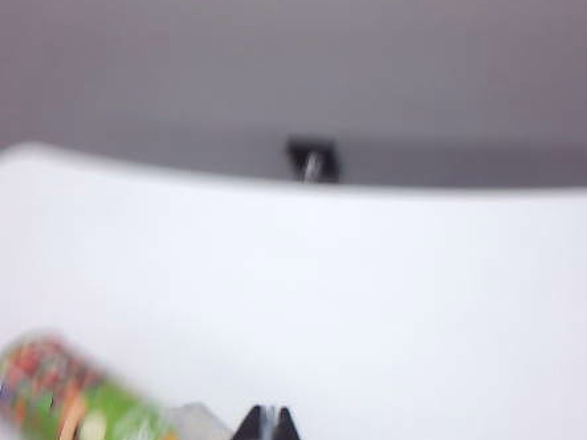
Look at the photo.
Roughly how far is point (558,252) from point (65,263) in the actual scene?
17.2 inches.
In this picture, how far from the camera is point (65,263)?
23.1 inches.
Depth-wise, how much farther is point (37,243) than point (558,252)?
6.1 inches.
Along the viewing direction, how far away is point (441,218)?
20.1 inches.
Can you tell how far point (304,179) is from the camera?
45.4 inches.
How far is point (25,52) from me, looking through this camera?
44.5 inches.
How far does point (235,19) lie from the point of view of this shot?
34.7 inches.
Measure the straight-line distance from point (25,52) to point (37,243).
26.0 inches.
